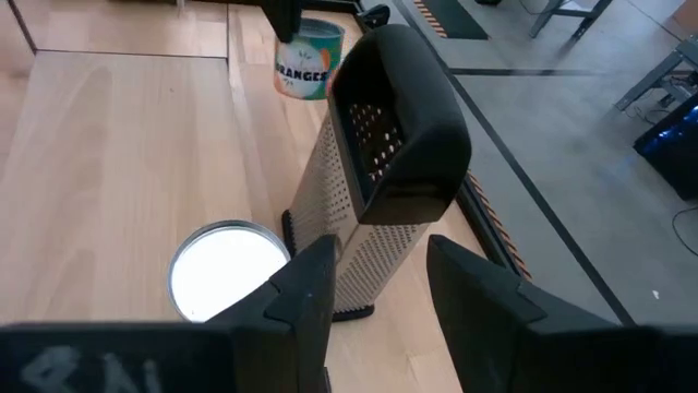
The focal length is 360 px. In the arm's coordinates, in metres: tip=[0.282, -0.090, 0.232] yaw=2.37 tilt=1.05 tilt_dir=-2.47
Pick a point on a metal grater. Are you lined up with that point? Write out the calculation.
Metal grater: at (376, 164)
Spot straight below the gripper: (298, 386)
Offset right in the image ≈ 0.016 m
Offset up in the image ≈ 0.083 m
Image right, in the arm's axes = (cos(yaw), sin(yaw)) = (cos(2.37), sin(2.37)) = (-0.717, 0.697)
Image up, in the arm's axes = (-sin(yaw), cos(yaw)) = (-0.697, -0.717)
Move = offset right × image right + offset up × image up = 0.016 × (-0.717, 0.697) + 0.083 × (-0.697, -0.717) = (-0.069, -0.048) m
Target = tip + move = (0.282, -0.090) + (-0.069, -0.048) = (0.213, -0.138) m
Length of the move = √((-0.069)² + (-0.048)²) = 0.084 m
Lined up (within 0.02 m)? 0.084 ≥ 0.02, so no
